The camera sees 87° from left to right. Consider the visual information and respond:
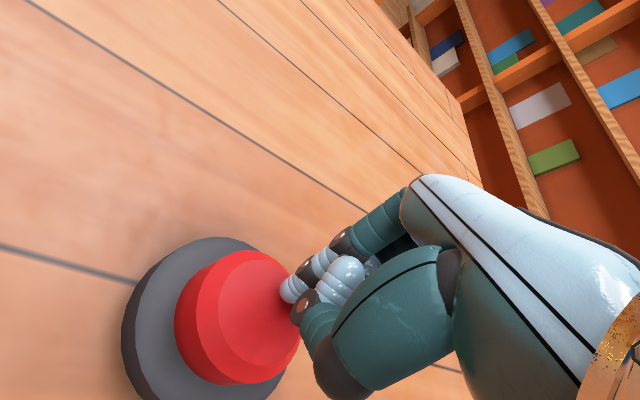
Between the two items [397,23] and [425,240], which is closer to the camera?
[425,240]

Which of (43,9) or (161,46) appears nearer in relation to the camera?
(43,9)

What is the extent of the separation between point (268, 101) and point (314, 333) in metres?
0.217

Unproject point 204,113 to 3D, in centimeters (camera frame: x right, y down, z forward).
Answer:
(-7.7, -5.8, 22.4)

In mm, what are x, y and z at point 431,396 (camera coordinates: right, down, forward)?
(94, 165, 284)

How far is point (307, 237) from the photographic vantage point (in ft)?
0.818

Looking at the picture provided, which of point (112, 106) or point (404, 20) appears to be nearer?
point (112, 106)

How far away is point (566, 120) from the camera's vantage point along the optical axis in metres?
1.882

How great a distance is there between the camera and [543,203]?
1756mm

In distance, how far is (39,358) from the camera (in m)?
0.124

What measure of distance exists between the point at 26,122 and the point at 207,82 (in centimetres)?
11.2

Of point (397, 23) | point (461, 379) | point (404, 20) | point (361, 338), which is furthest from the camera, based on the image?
point (404, 20)

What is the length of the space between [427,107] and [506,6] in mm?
2697

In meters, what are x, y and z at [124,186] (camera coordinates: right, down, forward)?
(-0.098, -0.007, 0.169)

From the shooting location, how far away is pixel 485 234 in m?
0.074

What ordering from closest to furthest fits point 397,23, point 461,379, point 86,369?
point 86,369 < point 461,379 < point 397,23

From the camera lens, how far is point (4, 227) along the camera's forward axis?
13.0 centimetres

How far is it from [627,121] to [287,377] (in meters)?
2.180

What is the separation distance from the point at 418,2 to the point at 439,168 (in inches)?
189.34

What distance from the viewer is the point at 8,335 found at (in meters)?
0.120

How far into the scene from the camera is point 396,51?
23.15 inches

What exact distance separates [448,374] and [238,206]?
25.5cm

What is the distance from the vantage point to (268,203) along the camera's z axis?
0.234m
